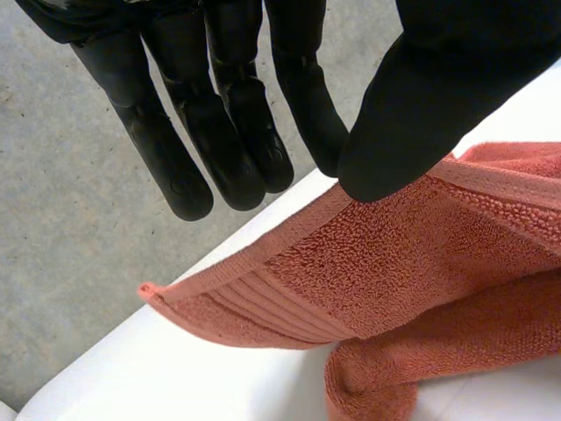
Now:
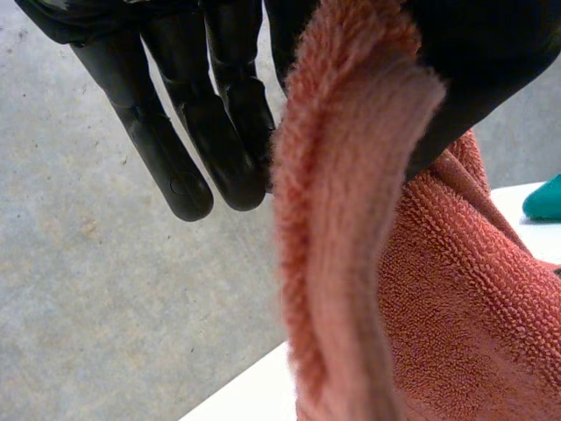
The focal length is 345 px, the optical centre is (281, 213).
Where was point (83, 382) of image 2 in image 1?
[35, 271]
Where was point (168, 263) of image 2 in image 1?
[111, 139]
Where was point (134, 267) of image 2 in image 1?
[71, 144]
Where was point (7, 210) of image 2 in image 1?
out of view
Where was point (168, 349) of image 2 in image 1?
[126, 232]
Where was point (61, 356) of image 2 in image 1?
[3, 245]
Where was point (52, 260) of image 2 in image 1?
out of view
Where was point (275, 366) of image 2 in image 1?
[242, 239]
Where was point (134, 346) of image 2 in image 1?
[86, 231]
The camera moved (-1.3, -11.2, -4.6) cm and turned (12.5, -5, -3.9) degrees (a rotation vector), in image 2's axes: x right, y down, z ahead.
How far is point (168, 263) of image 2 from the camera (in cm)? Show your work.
Same point in image 1: (111, 139)
Lens distortion: small
Corrected for the turn = (111, 139) rotated by (-12.5, 5, 3.9) degrees = (153, 207)
Shift in y = 207 - 263 = -56 px
Pixels from centre = 207 - 213 = -6 px
Depth = (focal length * move down - pixels from centre * move ahead) / shift = (345 * (-11.2) - (-6) * (-4.6)) / (-56) = (-3864 - 27.6) / (-56) = -3891.6 / (-56) = 69.5 cm
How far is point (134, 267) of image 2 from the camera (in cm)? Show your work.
Same point in image 1: (71, 144)
Lens distortion: small
Corrected for the turn = (71, 144) rotated by (-12.5, 5, 3.9) degrees = (117, 209)
Shift in y = 209 - 267 = -58 px
Pixels from centre = 209 - 213 = -4 px
Depth = (focal length * move down - pixels from centre * move ahead) / shift = (345 * (-11.2) - (-4) * (-4.6)) / (-58) = (-3864 - 18.4) / (-58) = -3882.4 / (-58) = 66.9 cm
